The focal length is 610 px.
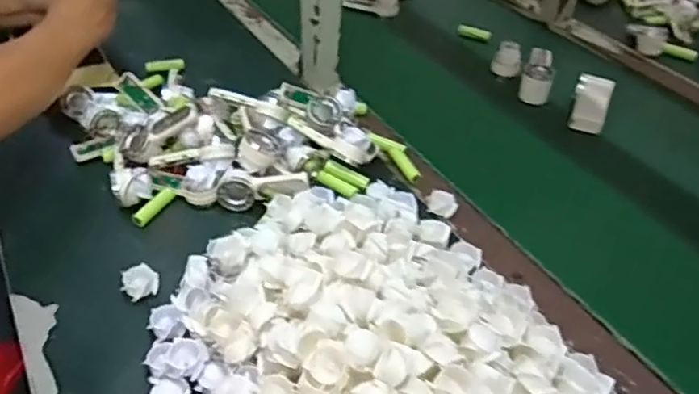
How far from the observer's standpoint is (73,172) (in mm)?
683

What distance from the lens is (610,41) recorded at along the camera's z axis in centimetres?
95.7

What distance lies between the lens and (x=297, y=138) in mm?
681

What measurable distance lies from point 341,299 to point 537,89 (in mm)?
488

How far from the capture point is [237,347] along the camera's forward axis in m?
0.459

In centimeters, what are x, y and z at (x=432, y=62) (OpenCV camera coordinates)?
(13.2, -21.5, 97.4)

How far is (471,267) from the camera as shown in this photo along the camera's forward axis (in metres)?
0.566

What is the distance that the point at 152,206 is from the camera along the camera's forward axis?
24.53 inches

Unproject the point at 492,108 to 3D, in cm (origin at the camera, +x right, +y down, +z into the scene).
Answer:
(21.6, -13.3, 91.9)

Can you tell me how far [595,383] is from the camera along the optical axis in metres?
0.451

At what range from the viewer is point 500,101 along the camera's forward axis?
0.912 metres

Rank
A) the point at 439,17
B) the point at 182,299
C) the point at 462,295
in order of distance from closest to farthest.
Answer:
the point at 462,295 < the point at 182,299 < the point at 439,17

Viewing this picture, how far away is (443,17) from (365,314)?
686 mm

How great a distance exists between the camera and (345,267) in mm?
467

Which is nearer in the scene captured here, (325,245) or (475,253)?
(325,245)

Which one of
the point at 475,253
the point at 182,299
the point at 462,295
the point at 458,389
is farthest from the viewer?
the point at 475,253

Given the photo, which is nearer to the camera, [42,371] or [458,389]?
[458,389]

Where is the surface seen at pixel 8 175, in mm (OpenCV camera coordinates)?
(-377, -24, 674)

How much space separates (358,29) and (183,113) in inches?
18.11

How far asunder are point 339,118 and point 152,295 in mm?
278

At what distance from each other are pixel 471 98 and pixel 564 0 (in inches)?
9.00

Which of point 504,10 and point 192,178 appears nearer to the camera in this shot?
point 192,178

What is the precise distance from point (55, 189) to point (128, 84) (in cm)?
14.4
